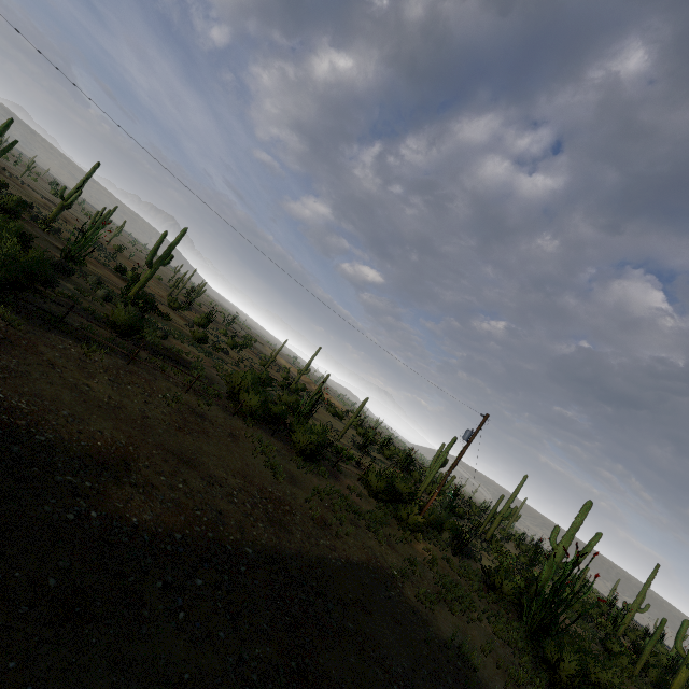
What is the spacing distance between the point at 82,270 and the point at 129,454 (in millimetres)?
29291

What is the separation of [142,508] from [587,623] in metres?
45.6

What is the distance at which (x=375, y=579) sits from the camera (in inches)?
439

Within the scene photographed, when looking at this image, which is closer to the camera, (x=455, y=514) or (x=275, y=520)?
(x=275, y=520)

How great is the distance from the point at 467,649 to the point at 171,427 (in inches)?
447

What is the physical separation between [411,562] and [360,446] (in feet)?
101

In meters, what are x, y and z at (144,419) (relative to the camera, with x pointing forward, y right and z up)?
(10.07, -5.84, -2.19)

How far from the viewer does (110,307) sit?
77.7 ft

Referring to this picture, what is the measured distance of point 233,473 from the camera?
35.9 ft

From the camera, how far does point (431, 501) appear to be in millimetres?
19438

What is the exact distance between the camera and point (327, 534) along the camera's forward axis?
1187cm

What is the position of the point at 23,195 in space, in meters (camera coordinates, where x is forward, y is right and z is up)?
(65.50, -61.10, 28.35)

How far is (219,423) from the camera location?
555 inches

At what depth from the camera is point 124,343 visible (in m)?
14.0

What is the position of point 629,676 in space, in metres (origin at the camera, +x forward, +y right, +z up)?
(24.17, 19.98, -23.30)

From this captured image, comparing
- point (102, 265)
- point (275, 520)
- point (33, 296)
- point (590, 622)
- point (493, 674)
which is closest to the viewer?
point (275, 520)

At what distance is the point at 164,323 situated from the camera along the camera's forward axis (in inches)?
1350

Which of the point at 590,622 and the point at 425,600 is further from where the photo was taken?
the point at 590,622

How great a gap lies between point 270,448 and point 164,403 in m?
4.69

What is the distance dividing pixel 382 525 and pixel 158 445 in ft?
39.0

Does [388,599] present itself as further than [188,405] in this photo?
No

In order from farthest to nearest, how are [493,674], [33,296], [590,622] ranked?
[590,622]
[33,296]
[493,674]

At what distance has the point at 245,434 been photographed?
14.6 metres
